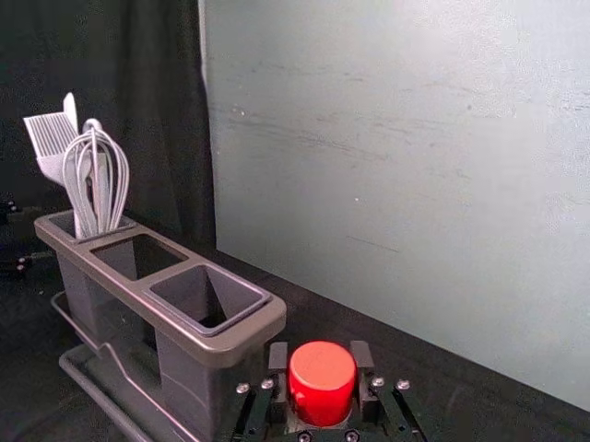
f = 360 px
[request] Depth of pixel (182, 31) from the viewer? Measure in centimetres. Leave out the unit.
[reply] 83.4
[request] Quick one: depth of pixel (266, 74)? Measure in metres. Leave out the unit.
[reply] 0.807
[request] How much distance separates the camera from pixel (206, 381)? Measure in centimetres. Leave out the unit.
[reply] 20.4
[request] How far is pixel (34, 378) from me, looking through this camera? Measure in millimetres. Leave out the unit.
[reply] 349
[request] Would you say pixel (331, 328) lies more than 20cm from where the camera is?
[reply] yes
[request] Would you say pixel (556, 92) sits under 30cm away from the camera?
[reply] no
